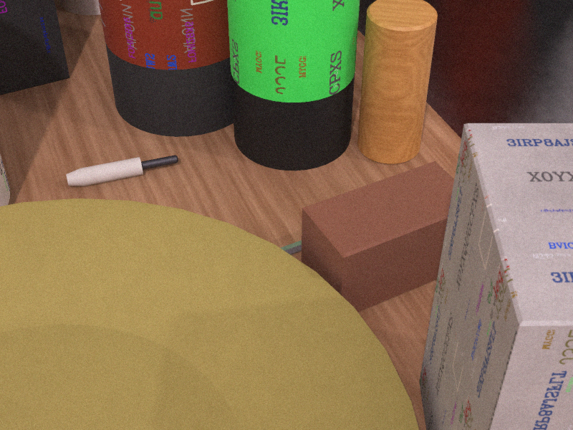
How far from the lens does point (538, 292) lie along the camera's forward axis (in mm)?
188

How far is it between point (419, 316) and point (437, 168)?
63mm

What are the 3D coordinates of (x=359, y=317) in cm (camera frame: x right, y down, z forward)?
(2.7, 3.8, 31.2)

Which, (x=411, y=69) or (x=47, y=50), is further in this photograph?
(x=47, y=50)

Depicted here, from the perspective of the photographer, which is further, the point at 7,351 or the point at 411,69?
the point at 411,69

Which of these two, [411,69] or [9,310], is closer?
[9,310]

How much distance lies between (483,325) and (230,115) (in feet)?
0.82

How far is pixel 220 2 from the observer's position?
391 mm

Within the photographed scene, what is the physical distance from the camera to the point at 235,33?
37.8 cm

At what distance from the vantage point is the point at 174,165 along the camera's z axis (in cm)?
41.5

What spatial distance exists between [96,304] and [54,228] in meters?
0.04

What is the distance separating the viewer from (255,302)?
1.074 ft

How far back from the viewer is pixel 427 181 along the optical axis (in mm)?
348

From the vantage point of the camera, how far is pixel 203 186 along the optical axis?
0.40 m

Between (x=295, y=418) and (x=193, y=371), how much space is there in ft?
0.15

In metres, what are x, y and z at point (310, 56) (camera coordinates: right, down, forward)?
(0.011, -0.070, 0.369)

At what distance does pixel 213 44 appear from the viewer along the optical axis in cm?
40.3
